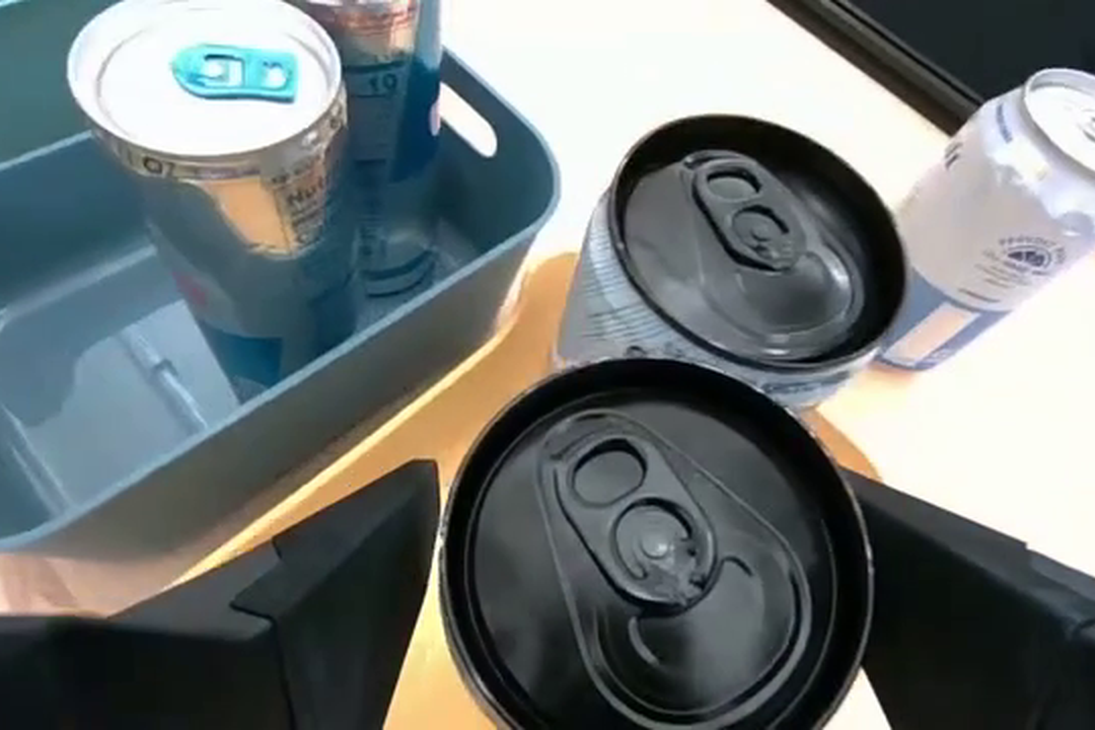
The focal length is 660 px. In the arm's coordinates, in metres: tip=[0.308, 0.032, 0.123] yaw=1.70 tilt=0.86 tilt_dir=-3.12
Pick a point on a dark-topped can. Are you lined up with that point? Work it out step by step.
Dark-topped can: pixel (653, 538)
Spot straight below the gripper: (629, 479)
Error right in the picture ≈ -0.004 m
Error up in the picture ≈ -0.016 m
Picture right, in the arm's axes = (cos(yaw), sin(yaw)) = (cos(1.70), sin(1.70)) = (-0.129, 0.992)
Picture up, in the arm's axes = (-sin(yaw), cos(yaw)) = (-0.992, -0.129)
Move = error right × picture right + error up × picture up = -0.004 × (-0.129, 0.992) + (-0.016) × (-0.992, -0.129) = (0.016, -0.002) m
New position = tip + move = (0.308, 0.032) + (0.016, -0.002) = (0.324, 0.030) m
Length of the move = √(0.016² + (-0.002)²) = 0.016 m
Lined up (within 0.02 m)? 0.016 < 0.02, so yes
